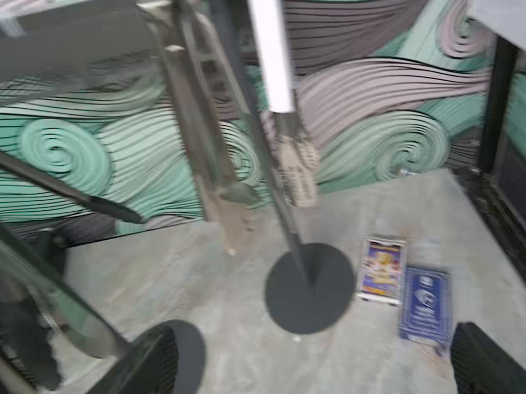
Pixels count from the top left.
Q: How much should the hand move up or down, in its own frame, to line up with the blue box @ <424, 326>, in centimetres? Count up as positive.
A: -27.3
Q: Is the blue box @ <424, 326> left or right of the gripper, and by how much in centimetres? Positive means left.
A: -14.6
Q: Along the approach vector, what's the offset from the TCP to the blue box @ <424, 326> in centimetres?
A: 21.4
